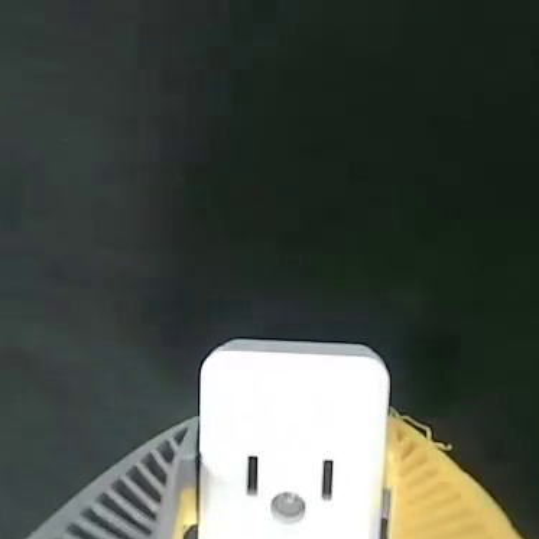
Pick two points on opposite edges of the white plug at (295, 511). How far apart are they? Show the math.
Physical span ≈ 3.0 cm
Edges: (200, 508), (381, 515)
Span in pixels = sqrt((381 - 200)^2 + (515 - 508)^2) = 181 px
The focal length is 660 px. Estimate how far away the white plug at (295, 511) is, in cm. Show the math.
Distance = focal length * physical span / span in pixels = 660 * 3.0 / 181 = 10.9 cm
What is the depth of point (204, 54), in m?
0.106
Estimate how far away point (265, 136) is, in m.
0.110
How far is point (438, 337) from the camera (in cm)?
12.2
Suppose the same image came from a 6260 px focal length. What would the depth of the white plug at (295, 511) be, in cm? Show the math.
Distance = focal length * physical span / span in pixels = 6260 * 3.0 / 181 = 103.8 cm
